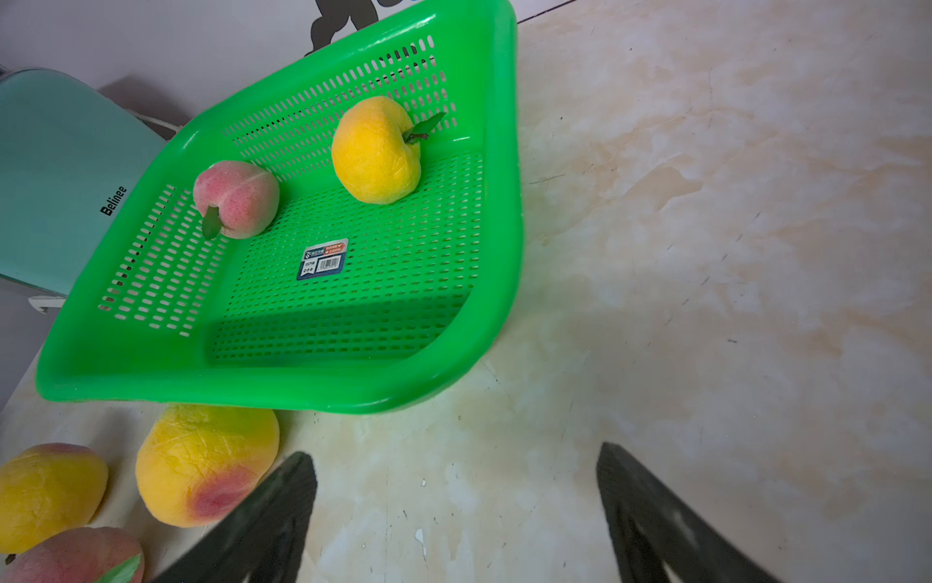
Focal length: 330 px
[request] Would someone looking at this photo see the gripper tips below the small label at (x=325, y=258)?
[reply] Yes.
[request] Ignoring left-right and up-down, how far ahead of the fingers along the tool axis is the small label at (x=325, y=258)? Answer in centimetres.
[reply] That'd be 22 cm.
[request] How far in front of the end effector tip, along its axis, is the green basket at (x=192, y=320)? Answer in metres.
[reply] Still 0.21 m.
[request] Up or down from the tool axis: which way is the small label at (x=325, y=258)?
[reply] For pointing at the small label at (x=325, y=258), the required vertical shift in the gripper's own frame is down.
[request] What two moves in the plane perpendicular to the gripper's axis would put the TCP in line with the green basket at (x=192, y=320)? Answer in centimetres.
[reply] Move the gripper 26 cm to the left and 9 cm down.
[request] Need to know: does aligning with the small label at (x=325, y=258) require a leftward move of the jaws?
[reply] yes
